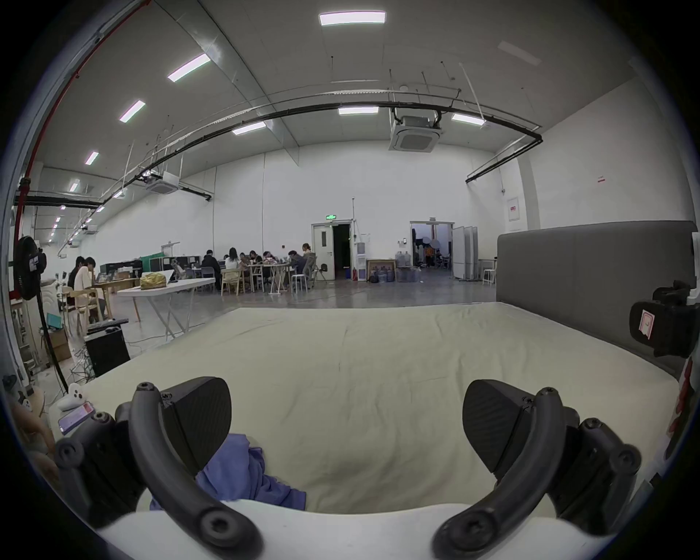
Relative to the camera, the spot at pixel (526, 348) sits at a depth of 0.57 m.
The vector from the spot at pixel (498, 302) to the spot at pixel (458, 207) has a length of 7.24 m.
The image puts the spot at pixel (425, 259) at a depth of 7.96 m.
